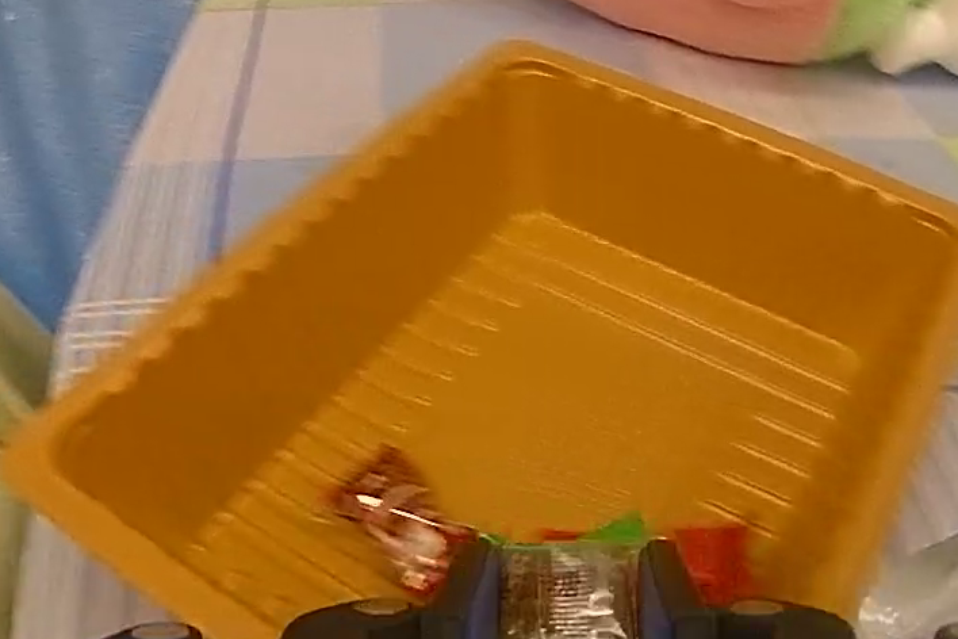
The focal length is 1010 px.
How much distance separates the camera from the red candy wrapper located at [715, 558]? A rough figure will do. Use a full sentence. The camera is separated from the red candy wrapper located at [715, 558] by 0.28 meters.
